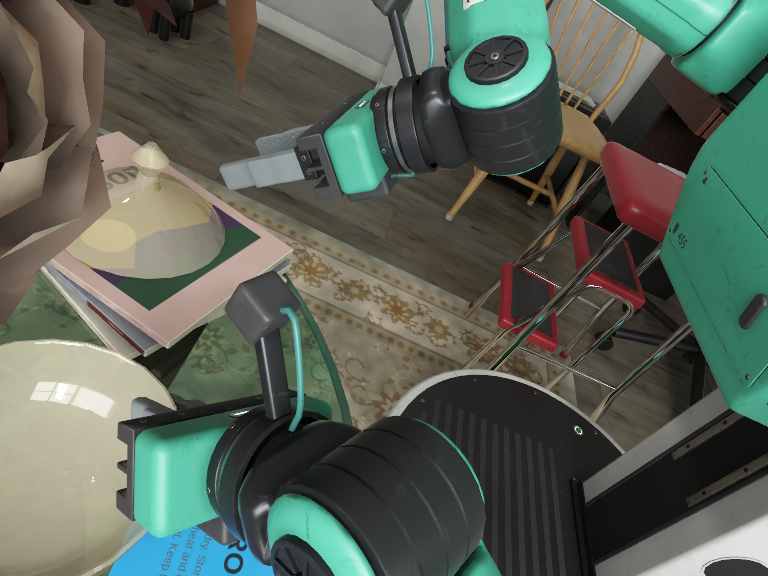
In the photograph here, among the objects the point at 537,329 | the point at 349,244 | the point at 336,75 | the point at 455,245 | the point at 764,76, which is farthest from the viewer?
the point at 336,75

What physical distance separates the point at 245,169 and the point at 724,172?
1.470ft

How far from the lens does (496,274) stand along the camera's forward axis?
1.742m

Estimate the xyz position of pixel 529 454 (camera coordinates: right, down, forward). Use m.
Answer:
(0.245, 0.280, 0.841)

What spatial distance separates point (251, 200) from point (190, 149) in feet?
0.902

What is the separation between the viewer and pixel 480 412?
0.867m

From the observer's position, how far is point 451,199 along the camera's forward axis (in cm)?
200.7

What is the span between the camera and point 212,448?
25.0 centimetres

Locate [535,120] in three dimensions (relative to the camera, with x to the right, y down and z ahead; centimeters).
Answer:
(9.6, -10.6, 31.6)

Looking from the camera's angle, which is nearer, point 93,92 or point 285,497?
point 93,92

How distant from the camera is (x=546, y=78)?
0.304m

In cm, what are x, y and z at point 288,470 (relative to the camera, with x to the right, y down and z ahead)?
(-4.3, 8.2, 22.5)

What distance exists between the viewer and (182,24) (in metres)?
2.028

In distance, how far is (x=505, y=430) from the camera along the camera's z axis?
2.815 ft

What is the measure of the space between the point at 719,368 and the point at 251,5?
0.448 metres

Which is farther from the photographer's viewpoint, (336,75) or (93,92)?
(336,75)

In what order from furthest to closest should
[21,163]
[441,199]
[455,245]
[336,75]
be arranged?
[336,75]
[441,199]
[455,245]
[21,163]

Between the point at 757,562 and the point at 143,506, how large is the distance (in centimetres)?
66.8

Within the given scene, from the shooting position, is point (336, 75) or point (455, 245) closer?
point (455, 245)

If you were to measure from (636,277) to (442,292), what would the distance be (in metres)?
0.577

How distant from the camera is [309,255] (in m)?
1.407

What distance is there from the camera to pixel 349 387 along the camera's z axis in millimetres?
1138

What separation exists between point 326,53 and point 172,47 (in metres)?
0.831
